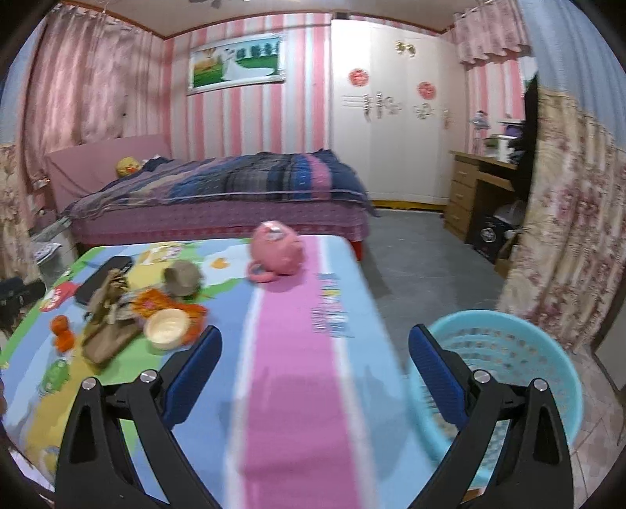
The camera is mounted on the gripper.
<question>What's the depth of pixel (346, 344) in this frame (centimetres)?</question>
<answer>That's 26.0 cm.</answer>
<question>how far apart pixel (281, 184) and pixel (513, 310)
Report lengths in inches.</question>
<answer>Roughly 42.1 in.</answer>
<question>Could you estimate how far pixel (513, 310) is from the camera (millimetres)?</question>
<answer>That's 540 mm.</answer>
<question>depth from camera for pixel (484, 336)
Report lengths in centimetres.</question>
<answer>That's 27.6 cm.</answer>
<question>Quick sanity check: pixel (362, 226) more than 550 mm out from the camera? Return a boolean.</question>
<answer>True</answer>
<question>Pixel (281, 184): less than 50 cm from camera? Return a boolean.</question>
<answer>False</answer>
